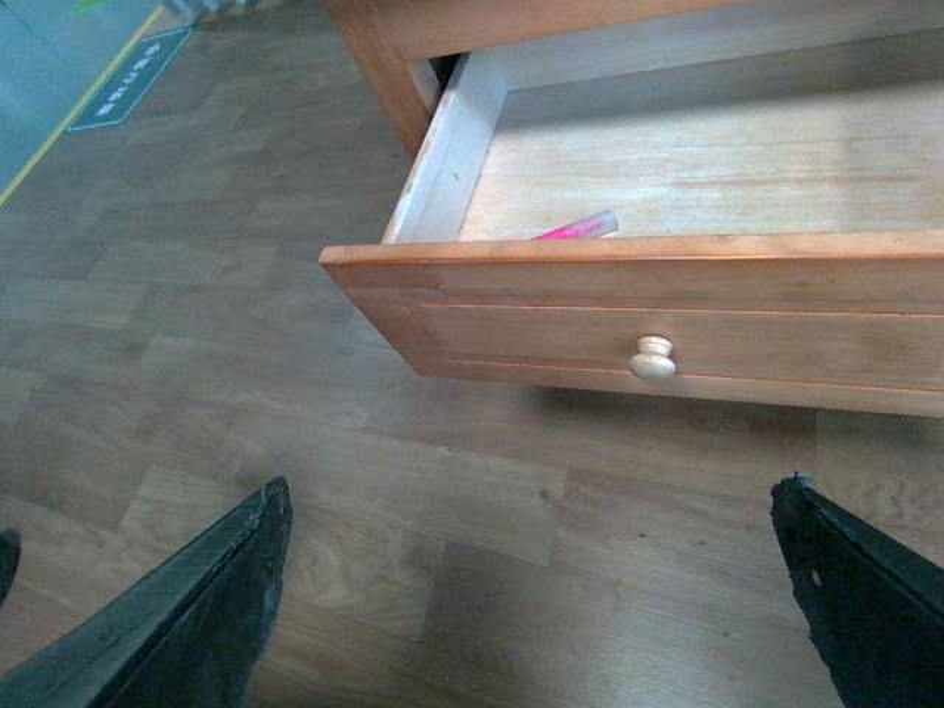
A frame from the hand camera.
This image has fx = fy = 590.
Which way should the end effector shift to line up with the round wooden knob at 651,365, left or right?
Right

Could you tell me how far to the left or right the pink marker at 598,224 is from the fingers?
7.8 cm to the right

left or right of the gripper, the drawer at 758,140?
Right

Could you estimate how far the drawer at 758,140 is from the camera?
About 41.1 cm

how much further forward from the gripper tips to the pink marker at 598,224
About 32.6 cm

